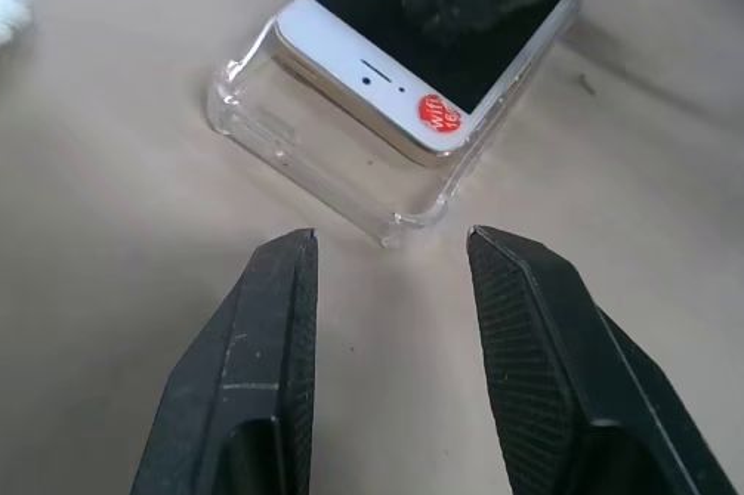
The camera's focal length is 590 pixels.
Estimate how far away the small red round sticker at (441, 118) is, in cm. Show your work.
True size ≈ 1.0 cm
Opposite edges: (420, 101), (455, 129)
Size in pixels = √((455 − 420)² + (129 − 101)²) = 45 px
Depth = focal length × true size / size in pixels = 590 × 1.0 / 45 = 13.1 cm
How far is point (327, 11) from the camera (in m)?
0.143
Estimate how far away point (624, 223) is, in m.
0.147
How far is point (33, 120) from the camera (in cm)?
11.8
